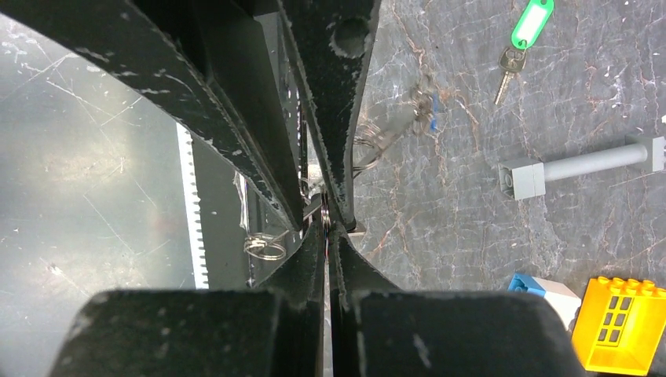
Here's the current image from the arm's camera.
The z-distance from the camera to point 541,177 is 0.315 m.
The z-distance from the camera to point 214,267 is 0.388 m.
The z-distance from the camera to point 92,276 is 0.400 m.
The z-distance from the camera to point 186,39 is 0.066 m.
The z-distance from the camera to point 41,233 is 0.386 m.
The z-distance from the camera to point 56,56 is 0.331 m.
